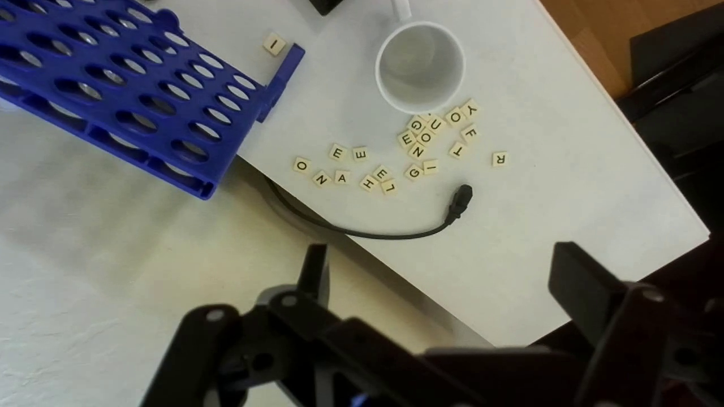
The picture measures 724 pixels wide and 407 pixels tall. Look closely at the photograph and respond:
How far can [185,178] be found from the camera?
26.7cm

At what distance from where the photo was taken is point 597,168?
537mm

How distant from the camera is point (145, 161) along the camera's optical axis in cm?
25.8

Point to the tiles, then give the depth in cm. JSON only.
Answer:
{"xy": [417, 150], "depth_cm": 51.5}

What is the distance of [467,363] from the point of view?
9.1 centimetres

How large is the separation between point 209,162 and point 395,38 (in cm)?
26.0

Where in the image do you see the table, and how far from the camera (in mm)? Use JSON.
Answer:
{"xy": [566, 226], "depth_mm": 588}

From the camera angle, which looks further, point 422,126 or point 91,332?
point 422,126

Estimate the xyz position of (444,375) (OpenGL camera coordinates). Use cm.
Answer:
(1.5, -3.2, -7.9)

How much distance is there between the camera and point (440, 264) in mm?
624

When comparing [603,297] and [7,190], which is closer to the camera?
[603,297]

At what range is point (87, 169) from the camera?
0.415 m

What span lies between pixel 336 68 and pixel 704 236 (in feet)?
1.894

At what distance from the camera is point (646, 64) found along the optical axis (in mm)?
1105

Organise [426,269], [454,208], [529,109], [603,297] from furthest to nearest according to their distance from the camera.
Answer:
[426,269]
[454,208]
[529,109]
[603,297]

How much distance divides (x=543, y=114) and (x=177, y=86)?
1.304 feet

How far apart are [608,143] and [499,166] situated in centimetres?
13.6

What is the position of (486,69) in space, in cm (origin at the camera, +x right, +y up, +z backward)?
(13.6, 15.4, -46.5)

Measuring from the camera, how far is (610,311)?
125 mm
